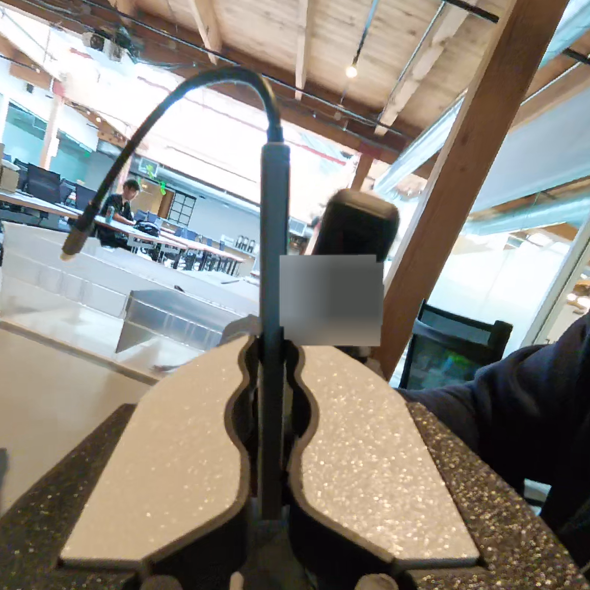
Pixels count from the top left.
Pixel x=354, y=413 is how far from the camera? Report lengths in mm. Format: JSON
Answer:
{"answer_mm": 88}
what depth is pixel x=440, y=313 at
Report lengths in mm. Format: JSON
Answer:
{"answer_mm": 1330}
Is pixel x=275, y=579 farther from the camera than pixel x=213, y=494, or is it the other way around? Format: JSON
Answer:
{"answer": "pixel x=275, y=579"}
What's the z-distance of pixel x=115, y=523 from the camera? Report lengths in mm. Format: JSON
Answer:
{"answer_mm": 60}
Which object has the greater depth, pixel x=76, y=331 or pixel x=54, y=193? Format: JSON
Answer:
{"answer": "pixel x=54, y=193"}
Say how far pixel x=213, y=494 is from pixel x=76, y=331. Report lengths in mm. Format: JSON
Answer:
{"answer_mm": 428}
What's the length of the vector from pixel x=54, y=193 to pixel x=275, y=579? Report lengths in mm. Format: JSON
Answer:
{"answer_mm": 5457}
